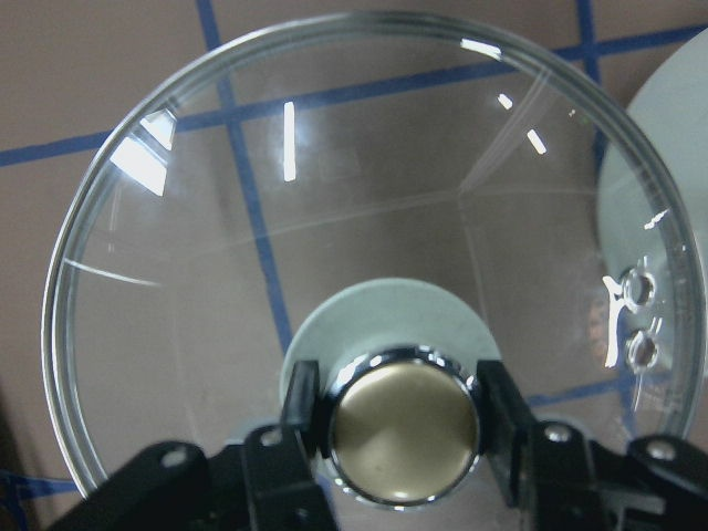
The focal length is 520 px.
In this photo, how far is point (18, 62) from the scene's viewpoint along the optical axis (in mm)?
343

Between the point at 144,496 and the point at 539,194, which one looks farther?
the point at 539,194

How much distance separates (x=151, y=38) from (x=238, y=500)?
1.093 feet

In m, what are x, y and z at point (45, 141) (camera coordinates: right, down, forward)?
(-0.218, -0.084, 0.355)

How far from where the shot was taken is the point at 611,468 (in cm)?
10.5

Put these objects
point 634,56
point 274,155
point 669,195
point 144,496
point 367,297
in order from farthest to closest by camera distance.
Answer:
point 634,56, point 274,155, point 669,195, point 367,297, point 144,496

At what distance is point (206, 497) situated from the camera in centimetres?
10.0

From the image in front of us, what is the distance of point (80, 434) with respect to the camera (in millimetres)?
193

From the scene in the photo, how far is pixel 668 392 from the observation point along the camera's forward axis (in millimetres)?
207

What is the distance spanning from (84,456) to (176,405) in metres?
0.17

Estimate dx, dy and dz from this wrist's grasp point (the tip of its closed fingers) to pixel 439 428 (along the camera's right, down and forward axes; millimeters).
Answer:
(8, 4, -25)

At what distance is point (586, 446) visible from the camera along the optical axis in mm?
104

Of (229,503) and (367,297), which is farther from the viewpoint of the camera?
(367,297)

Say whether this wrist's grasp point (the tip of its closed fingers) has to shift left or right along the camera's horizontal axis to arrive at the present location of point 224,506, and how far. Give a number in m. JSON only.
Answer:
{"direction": "left", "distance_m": 0.039}

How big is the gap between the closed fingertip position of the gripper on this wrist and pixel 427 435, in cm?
2.6

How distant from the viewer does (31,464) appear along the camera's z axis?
40.7cm

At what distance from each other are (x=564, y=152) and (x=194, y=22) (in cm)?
25.9

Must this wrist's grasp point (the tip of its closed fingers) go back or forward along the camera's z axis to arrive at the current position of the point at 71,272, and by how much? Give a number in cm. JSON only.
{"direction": "forward", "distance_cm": 2.4}

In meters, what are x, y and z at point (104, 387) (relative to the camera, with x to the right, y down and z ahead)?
(-0.173, 0.083, 0.346)

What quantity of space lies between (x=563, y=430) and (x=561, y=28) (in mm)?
327

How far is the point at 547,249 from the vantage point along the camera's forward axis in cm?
35.9

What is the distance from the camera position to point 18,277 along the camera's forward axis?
1.245 feet

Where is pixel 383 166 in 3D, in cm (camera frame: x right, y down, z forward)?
(1.3, -6.4, 34.2)

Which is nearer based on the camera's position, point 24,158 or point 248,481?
point 248,481

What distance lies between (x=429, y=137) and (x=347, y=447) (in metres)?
0.24

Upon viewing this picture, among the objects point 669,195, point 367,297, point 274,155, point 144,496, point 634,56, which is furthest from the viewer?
point 634,56

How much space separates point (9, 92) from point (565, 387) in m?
0.44
